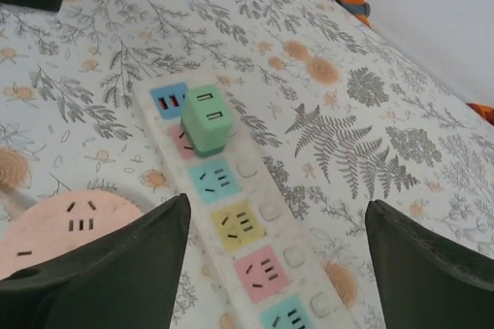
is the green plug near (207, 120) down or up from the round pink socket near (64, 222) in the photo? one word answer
up

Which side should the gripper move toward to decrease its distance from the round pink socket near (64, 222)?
left

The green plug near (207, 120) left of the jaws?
yes

